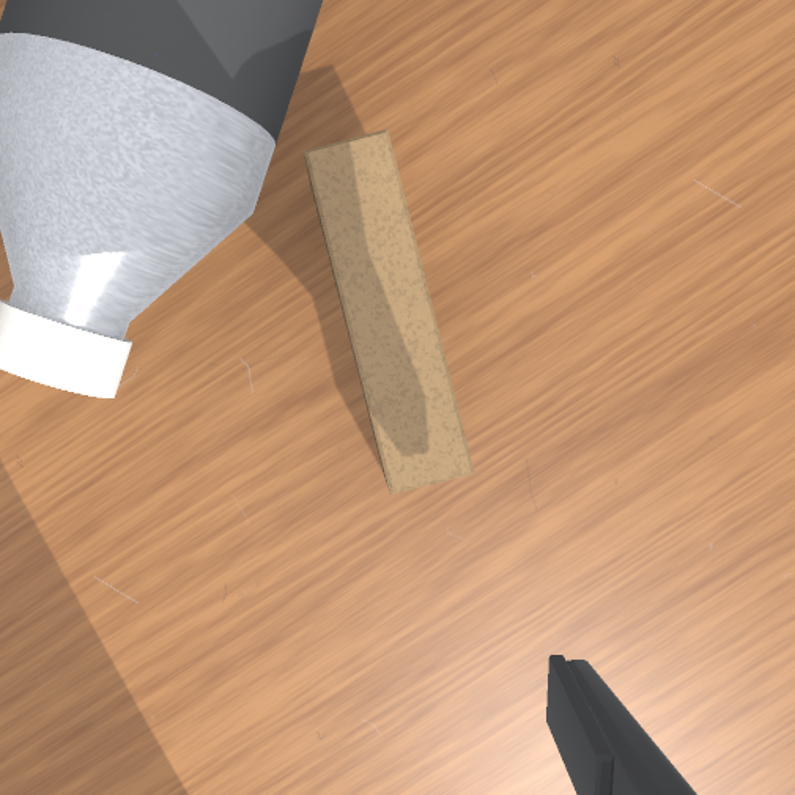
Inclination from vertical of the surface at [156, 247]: 34 deg
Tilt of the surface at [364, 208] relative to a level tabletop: 0 deg
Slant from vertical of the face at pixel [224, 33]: 52 deg
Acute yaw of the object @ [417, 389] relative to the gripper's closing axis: 77 deg
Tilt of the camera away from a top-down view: 4 deg
